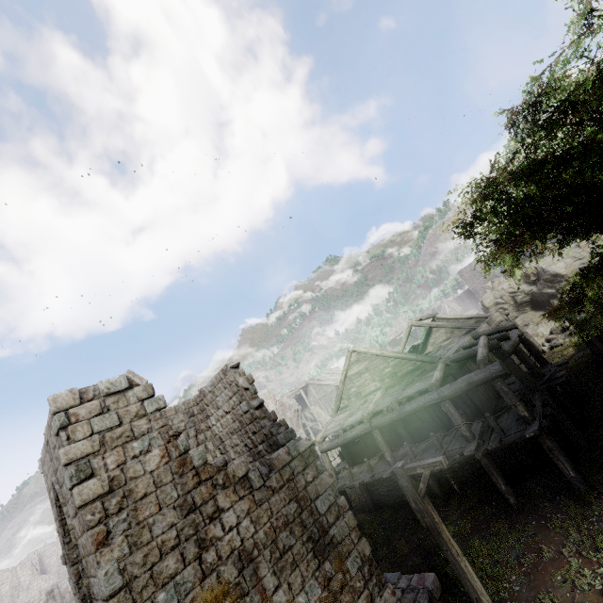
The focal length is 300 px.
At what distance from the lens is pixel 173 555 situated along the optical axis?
6387mm

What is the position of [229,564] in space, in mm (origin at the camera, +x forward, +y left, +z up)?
(6836, 1634, -5971)

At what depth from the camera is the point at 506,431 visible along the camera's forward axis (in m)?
12.0

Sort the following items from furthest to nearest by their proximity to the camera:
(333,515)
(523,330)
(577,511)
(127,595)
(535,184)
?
(523,330)
(577,511)
(333,515)
(535,184)
(127,595)

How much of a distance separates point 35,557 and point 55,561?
3483 millimetres

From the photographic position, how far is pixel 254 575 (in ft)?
23.0

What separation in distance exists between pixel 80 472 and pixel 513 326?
19.8 meters

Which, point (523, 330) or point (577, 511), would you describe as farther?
point (523, 330)

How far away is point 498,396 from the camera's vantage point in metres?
15.4

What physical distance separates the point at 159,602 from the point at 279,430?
208 inches

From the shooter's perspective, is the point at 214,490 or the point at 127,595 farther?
the point at 214,490

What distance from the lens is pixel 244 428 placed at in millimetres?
11750

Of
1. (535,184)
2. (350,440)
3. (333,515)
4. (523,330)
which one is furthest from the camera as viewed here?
(523,330)

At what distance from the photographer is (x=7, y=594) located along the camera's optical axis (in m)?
47.9

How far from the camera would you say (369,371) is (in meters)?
18.4

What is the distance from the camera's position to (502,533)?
1088 centimetres

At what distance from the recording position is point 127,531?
20.3 feet

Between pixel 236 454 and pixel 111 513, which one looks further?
pixel 236 454

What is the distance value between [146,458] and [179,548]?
2.02 m

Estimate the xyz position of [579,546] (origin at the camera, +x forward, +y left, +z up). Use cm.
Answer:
(866, -800, -705)

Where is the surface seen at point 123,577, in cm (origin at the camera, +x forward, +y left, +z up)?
(580, 341, -530)

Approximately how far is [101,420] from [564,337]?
31.3 metres

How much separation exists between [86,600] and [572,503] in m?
15.0
